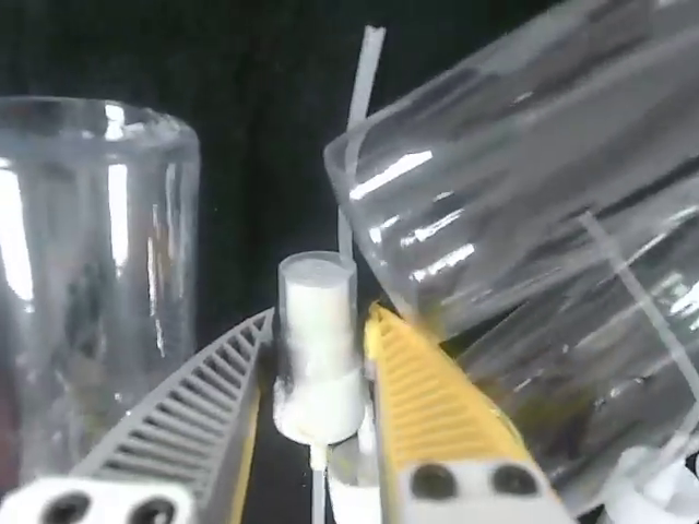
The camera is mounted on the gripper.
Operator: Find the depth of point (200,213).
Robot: Approx. 12.2 centimetres.
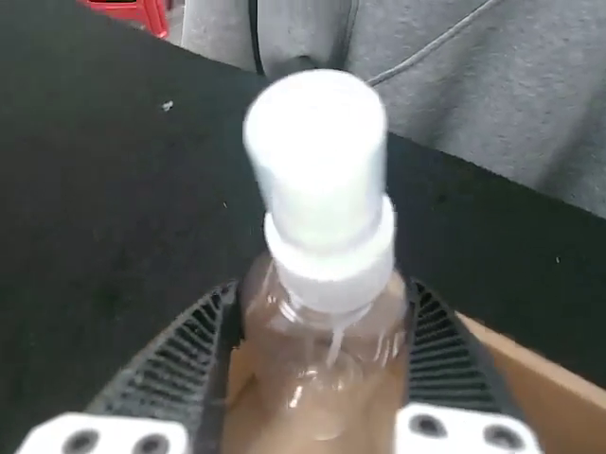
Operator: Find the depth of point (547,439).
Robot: Approx. 15.9 centimetres.
